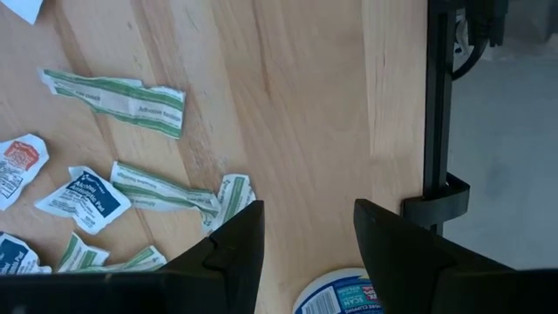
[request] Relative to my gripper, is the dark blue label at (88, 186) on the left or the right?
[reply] left
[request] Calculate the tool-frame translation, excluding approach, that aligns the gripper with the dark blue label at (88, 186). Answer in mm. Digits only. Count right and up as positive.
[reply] (-149, -31)
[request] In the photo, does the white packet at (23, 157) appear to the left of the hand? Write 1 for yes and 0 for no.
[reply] 1
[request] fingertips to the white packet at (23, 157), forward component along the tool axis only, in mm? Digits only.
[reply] 81
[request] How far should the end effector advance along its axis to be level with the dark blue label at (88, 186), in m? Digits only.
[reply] 0.085
